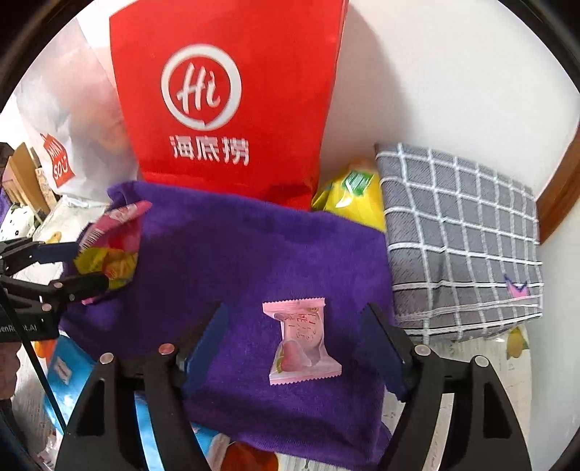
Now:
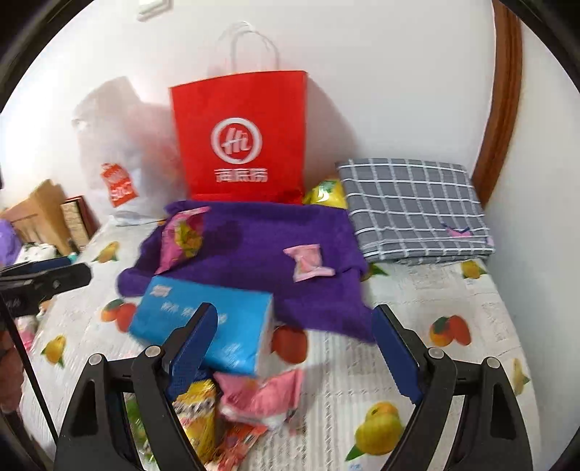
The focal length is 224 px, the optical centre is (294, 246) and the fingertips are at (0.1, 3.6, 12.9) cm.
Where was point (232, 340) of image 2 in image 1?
out of view
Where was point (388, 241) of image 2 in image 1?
[441, 311]
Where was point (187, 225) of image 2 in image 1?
[105, 243]
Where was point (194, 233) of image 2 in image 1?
[120, 253]
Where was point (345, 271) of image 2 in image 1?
[361, 376]
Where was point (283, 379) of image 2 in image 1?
out of view
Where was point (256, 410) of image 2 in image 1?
out of view
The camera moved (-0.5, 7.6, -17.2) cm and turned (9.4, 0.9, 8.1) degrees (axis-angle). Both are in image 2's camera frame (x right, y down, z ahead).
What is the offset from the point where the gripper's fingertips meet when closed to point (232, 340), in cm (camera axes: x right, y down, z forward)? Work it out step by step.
Same point in image 1: out of view, so can't triangulate
Depth ≈ 19.0 cm
Right of the camera ≈ -5.8 cm
Down from the camera ≈ 8.8 cm
Offset = (right, down, depth) − fingertips = (-5.8, 8.8, 19.0) − (0.1, 3.6, 12.9) = (-5.9, 5.2, 6.1) cm
Between the fingers? no
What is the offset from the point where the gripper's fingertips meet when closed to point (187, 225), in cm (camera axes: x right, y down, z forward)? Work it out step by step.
Same point in image 1: (105, 243)
Lens distortion: too large to triangulate
Depth ≈ 30.7 cm
Right of the camera ≈ -16.0 cm
Down from the camera ≈ -3.2 cm
Offset = (right, down, depth) − fingertips = (-16.0, -3.2, 30.7) − (0.1, 3.6, 12.9) = (-16.1, -6.8, 17.8) cm
Between the fingers? no
